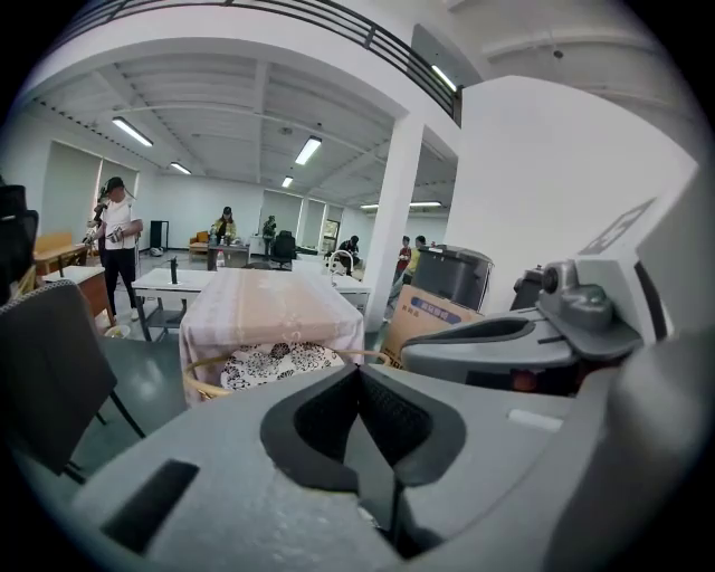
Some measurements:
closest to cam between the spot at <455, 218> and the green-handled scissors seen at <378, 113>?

I don't see any green-handled scissors in this image.

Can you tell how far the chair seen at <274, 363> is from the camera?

0.53 meters

